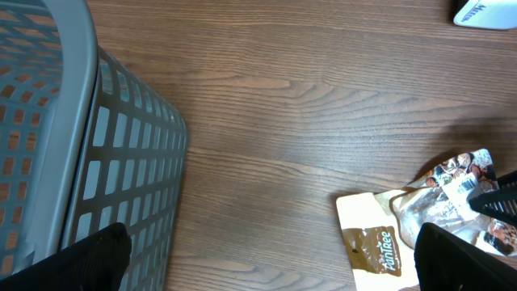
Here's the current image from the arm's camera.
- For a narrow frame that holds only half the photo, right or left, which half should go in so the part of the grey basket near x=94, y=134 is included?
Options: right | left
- left
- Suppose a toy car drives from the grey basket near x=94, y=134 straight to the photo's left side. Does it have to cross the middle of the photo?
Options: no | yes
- no
